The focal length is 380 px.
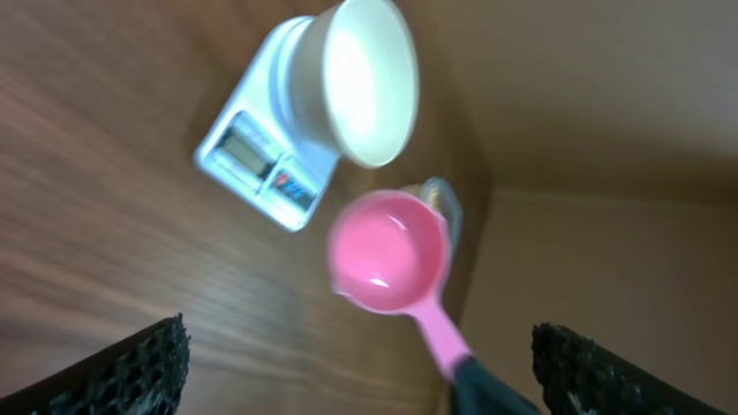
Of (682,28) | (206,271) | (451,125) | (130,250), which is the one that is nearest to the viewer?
(130,250)

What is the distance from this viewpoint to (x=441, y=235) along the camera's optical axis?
24.5 centimetres

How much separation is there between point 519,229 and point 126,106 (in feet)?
3.26

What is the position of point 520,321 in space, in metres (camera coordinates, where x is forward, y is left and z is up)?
(0.940, -0.381, -0.284)

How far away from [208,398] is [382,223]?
26.9cm

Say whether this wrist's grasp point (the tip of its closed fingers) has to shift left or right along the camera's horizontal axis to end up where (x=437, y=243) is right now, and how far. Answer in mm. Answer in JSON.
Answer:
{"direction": "right", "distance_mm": 46}

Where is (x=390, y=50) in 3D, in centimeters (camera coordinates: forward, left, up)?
(42.0, -2.3, 17.8)

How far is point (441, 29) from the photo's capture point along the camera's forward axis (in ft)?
2.29

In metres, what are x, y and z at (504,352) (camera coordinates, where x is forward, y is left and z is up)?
(0.924, -0.334, -0.357)

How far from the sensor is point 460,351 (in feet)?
0.76

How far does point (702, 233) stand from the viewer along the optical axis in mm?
848

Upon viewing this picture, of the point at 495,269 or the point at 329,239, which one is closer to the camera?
the point at 329,239

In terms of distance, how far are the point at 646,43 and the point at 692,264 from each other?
53.8 centimetres

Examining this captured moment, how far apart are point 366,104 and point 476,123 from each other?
52.9 centimetres

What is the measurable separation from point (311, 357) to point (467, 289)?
0.62m

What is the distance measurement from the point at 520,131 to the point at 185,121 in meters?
0.77

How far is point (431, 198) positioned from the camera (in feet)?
1.95

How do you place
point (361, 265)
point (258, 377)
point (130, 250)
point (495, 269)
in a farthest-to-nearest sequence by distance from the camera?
point (495, 269) → point (258, 377) → point (130, 250) → point (361, 265)

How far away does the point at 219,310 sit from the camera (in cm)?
36.9

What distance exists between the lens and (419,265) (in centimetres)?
25.5

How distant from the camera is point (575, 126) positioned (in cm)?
80.4

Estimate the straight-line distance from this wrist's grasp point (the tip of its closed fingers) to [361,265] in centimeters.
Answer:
15.6

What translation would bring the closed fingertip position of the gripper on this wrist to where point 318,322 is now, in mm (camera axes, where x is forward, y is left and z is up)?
(403, 67, -118)

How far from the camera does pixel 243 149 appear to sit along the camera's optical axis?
34.9cm

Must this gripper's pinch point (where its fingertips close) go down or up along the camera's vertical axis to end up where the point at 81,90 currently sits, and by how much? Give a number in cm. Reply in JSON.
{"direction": "up", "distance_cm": 11.5}

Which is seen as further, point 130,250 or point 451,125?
point 451,125
